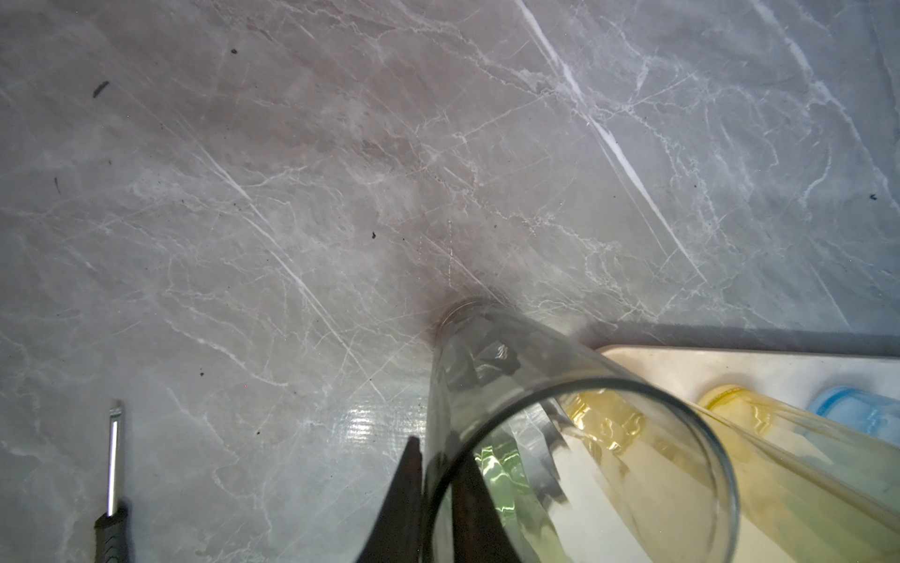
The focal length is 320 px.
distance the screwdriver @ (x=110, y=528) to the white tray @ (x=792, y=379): 0.48 m
